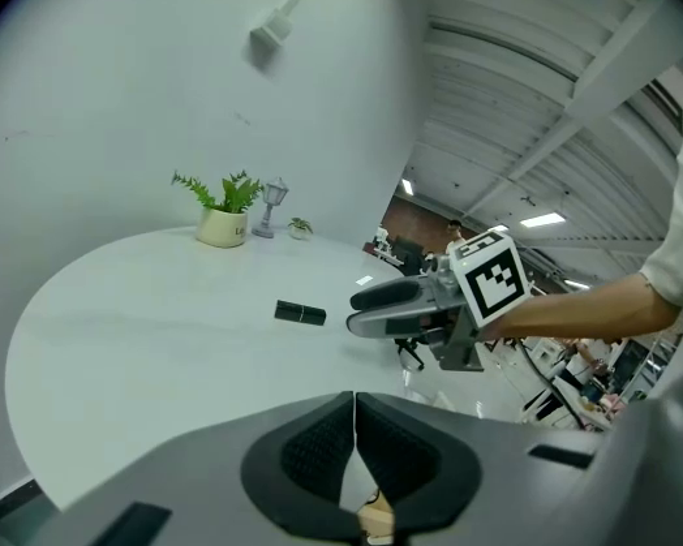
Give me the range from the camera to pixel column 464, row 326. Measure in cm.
Roughly 16.8 cm.
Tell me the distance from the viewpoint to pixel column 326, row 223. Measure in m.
1.189 m or so.
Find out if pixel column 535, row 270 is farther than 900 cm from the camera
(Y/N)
N.
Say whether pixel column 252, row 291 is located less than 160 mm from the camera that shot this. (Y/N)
N.
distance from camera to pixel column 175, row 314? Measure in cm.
It's about 19.3 cm away.
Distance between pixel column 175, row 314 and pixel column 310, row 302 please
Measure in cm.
Straight line: 20.8 cm.
